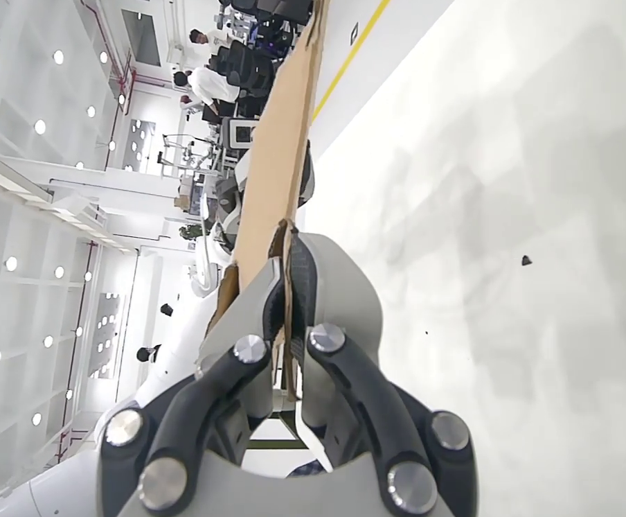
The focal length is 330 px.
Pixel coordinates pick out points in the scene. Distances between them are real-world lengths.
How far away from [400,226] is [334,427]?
0.347 meters

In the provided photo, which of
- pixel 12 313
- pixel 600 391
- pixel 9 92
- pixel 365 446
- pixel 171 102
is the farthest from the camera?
pixel 171 102

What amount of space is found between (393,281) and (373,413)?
350mm

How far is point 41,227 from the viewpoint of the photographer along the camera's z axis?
5056 millimetres

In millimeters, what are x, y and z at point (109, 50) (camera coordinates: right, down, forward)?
(-3812, -3889, 5795)

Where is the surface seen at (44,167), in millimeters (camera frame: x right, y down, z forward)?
(-3812, -1293, 4397)

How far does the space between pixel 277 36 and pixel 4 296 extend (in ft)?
16.596

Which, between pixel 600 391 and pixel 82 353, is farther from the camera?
pixel 82 353

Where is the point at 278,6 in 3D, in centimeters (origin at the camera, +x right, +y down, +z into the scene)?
(-28.6, -208.4, 261.9)

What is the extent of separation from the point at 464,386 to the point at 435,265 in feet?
0.385

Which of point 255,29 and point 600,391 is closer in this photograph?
point 600,391

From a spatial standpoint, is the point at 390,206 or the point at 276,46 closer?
the point at 390,206

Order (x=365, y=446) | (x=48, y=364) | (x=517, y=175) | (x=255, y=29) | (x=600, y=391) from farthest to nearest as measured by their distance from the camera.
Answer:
(x=48, y=364) > (x=255, y=29) > (x=517, y=175) > (x=600, y=391) > (x=365, y=446)

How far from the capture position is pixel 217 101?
3441 mm

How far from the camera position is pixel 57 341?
553.7 cm

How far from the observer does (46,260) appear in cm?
523.1

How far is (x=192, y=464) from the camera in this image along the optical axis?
60 millimetres

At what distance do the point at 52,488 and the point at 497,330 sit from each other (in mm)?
549

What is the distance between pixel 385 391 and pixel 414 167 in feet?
1.178

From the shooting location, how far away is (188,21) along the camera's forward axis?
17.081 feet

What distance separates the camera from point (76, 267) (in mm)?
6023

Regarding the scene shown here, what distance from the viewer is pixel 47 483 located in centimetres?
38.9

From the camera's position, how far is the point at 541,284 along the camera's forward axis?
230mm
